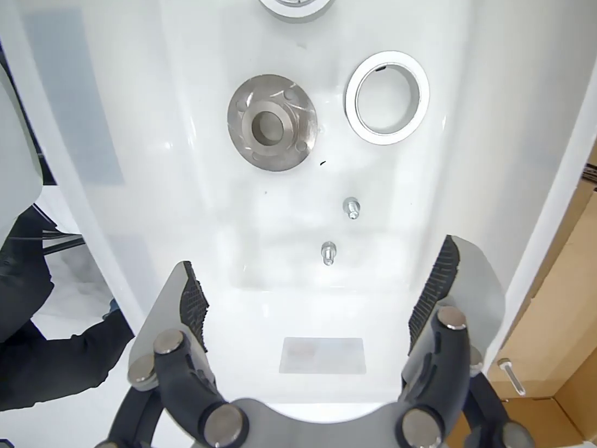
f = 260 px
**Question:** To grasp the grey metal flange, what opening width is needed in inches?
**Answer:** 2.1

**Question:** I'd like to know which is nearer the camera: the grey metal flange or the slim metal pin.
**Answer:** grey metal flange

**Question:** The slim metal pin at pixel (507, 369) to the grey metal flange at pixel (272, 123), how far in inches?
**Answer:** 13.9

